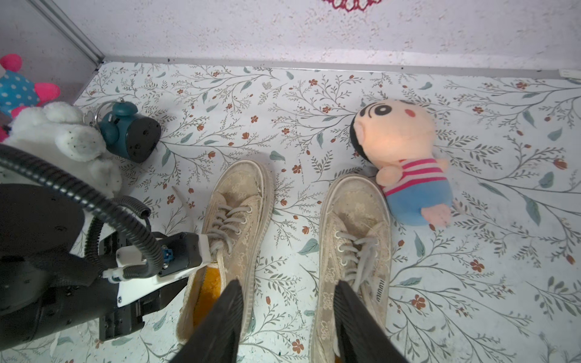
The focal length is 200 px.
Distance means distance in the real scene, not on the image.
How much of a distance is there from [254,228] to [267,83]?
31.4 cm

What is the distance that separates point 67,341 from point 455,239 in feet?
1.917

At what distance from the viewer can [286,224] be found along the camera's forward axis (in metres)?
0.326

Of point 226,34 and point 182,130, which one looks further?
point 226,34

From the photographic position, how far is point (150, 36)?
529 mm

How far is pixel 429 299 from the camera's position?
262 mm

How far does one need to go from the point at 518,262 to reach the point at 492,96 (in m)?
0.270

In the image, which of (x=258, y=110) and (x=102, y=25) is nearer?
(x=258, y=110)

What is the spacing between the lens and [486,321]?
246 mm

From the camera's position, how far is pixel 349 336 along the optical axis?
0.075 metres

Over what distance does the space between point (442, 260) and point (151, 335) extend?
0.421 metres

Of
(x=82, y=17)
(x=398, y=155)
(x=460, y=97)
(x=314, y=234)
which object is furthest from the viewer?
(x=82, y=17)

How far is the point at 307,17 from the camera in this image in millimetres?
418

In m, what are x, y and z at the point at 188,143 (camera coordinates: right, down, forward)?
(-0.206, -0.066, 0.421)

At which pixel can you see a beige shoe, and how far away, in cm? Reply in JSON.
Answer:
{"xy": [238, 201], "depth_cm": 29.6}

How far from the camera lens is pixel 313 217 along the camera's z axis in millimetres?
324

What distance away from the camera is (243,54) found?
20.31 inches

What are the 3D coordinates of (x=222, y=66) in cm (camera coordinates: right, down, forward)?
(-16.1, -25.7, 50.1)
